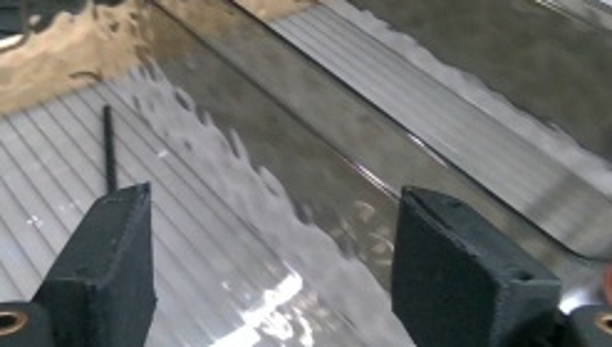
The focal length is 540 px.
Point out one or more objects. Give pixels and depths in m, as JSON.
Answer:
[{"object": "thin black chopstick", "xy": [110, 149], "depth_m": 0.264}]

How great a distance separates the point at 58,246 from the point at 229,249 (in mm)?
75

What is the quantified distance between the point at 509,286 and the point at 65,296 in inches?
2.28

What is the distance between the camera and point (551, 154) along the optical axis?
13.25 inches

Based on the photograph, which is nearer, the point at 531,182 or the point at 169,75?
the point at 169,75

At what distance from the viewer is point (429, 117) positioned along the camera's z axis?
0.339 m

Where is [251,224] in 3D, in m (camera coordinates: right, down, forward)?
(-0.026, 0.024, 0.248)

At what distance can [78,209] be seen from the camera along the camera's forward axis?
0.235 meters

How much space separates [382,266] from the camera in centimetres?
19.6

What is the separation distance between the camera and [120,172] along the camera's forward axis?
0.838 feet

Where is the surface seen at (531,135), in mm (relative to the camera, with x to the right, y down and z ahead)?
(132, -22, 343)

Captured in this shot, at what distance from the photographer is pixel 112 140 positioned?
26.9cm

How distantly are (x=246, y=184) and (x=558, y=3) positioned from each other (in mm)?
201

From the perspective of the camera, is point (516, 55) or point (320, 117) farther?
point (516, 55)

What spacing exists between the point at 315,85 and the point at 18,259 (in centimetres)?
14.4

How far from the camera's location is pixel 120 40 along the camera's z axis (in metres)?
0.267

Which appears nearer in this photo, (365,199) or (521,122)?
(365,199)

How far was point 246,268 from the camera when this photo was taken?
234 mm
